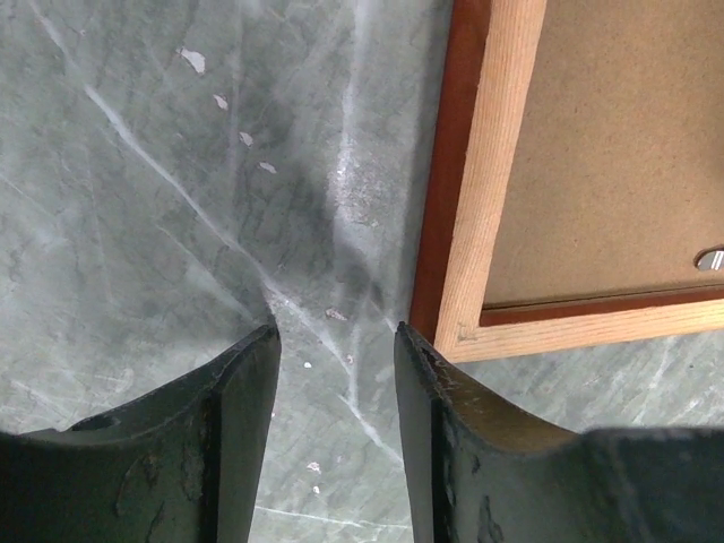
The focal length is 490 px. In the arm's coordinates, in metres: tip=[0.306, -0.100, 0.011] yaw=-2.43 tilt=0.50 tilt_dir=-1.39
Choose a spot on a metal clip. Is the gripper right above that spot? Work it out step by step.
Metal clip: at (714, 257)
Where the gripper would land: (326, 320)
Offset right in the image: about 0.143 m
Offset up in the image: about 0.011 m
Image right, in the arm's axes = (cos(yaw), sin(yaw)) = (cos(-2.43), sin(-2.43)) = (-0.757, -0.653)
Image up, in the arm's axes = (-sin(yaw), cos(yaw)) = (0.653, -0.757)
Move = offset right * image right + offset up * image up = 0.143 * (-0.757, -0.653) + 0.011 * (0.653, -0.757) = (-0.101, -0.102) m
New position = tip + move = (0.306, -0.100) + (-0.101, -0.102) = (0.205, -0.202) m
Distance to move = sqrt((-0.101)^2 + (-0.102)^2) = 0.144 m
Lined up (within 0.02 m)? 0.144 >= 0.02, so no
